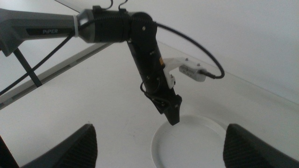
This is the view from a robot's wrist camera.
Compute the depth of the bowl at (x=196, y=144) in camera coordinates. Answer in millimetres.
501 mm
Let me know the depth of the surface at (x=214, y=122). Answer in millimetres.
532 mm
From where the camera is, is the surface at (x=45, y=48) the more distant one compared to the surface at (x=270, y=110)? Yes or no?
yes
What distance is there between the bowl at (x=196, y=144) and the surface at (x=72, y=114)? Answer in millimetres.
349 mm
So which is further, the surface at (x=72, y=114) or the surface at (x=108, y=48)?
the surface at (x=108, y=48)
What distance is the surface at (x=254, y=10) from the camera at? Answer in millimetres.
518 mm
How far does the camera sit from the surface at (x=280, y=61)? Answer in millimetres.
540 mm
